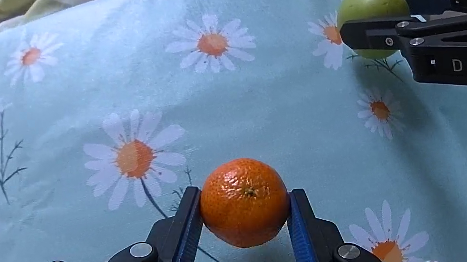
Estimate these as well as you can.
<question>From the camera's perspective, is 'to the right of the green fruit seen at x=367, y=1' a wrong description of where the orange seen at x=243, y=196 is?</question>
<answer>yes</answer>
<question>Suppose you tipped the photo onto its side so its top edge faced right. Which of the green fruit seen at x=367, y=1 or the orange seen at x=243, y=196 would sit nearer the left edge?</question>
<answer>the orange</answer>
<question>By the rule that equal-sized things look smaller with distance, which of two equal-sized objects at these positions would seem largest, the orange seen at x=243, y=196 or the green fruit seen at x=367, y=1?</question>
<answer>the orange</answer>
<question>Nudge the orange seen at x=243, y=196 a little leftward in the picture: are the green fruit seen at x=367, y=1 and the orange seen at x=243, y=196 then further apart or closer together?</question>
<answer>further apart</answer>
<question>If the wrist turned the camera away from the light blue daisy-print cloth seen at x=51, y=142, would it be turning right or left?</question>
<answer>right</answer>
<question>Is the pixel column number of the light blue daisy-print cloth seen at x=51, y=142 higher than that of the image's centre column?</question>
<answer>no</answer>
